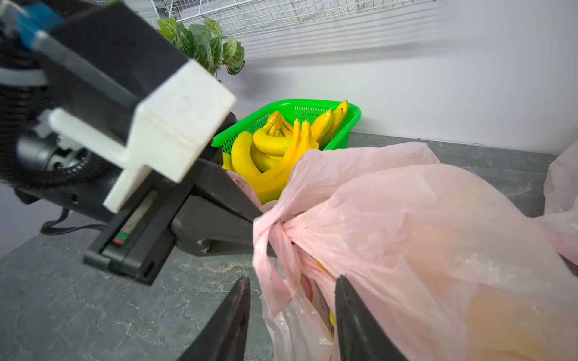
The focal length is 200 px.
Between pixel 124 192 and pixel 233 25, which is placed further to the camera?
pixel 233 25

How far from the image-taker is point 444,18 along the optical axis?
36.9 centimetres

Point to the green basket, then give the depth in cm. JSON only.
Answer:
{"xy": [312, 104], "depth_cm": 49.8}

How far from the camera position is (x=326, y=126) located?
0.379m

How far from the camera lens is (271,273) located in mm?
105

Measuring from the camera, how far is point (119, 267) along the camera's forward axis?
9.3 centimetres

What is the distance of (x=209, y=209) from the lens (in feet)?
0.400

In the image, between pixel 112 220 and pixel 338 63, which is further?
pixel 338 63

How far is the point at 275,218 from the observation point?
0.377 feet

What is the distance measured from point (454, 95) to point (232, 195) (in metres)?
0.499

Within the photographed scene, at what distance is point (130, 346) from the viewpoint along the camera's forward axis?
25.9 centimetres

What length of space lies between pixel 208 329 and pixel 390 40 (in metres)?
0.534

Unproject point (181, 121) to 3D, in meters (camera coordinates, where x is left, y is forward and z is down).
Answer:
(0.033, 0.061, -0.015)

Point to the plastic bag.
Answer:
(391, 219)

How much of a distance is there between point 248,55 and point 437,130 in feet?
1.818

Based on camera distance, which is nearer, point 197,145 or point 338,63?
point 197,145

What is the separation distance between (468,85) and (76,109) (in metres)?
0.554

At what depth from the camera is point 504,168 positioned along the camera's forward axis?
36.5 centimetres

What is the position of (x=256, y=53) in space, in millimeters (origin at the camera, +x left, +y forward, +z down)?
(103, 608, -343)
